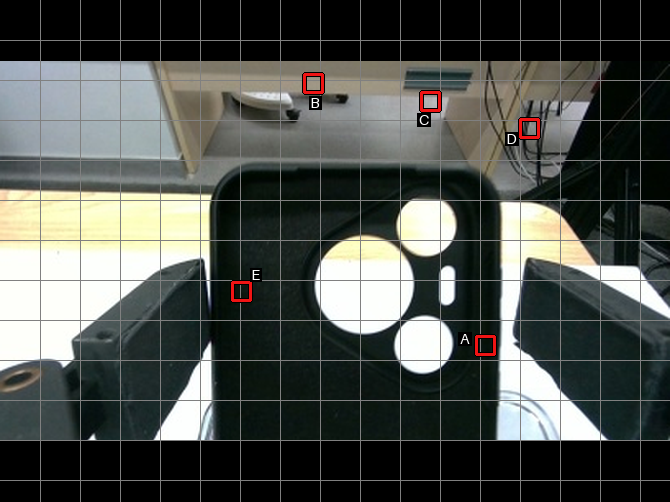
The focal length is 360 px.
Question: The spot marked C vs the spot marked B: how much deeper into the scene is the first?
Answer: 80.5 cm.

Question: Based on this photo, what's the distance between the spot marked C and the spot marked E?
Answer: 215.1 cm.

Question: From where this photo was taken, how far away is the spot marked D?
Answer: 143.9 cm.

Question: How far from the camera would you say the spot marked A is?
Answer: 8.8 cm.

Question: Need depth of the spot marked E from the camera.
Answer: 8.9 cm.

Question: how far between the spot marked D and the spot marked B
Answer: 89.9 cm.

